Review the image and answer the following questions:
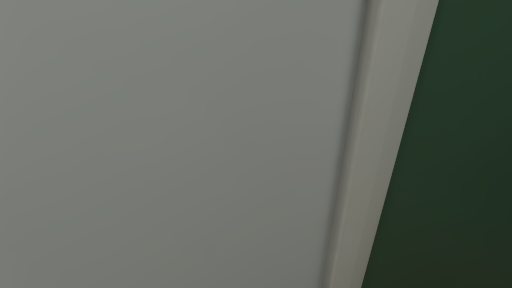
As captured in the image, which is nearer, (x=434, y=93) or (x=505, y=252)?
(x=434, y=93)

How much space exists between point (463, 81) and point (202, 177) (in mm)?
234

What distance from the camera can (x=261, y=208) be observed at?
12.79 inches

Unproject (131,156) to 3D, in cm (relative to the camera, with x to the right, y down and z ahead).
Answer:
(-7.6, 0.8, 24.4)

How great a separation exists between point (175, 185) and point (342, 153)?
138mm

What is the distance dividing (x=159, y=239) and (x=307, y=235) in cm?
14.5

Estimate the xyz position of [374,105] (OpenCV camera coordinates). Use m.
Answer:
(0.085, -0.028, 0.285)

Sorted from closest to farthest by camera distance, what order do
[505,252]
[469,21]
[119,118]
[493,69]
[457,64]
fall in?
[119,118]
[469,21]
[457,64]
[493,69]
[505,252]

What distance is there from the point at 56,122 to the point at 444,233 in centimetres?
47.1

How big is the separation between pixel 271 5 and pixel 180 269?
222 mm

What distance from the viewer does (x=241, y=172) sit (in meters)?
0.29

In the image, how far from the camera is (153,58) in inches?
8.39

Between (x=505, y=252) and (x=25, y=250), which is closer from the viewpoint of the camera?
(x=25, y=250)

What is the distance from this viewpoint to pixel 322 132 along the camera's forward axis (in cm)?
30.1

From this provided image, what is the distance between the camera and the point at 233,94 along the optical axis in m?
0.25

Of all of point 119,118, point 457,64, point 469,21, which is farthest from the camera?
point 457,64

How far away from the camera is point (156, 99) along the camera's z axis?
0.749 feet

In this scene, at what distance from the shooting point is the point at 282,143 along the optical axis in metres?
0.29

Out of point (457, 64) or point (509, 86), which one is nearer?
point (457, 64)

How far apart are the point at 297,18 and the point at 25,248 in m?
0.22

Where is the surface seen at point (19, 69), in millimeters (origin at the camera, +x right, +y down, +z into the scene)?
(-113, -36, 190)

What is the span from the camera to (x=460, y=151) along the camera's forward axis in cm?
40.2

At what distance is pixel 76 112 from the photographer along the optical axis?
0.21 meters
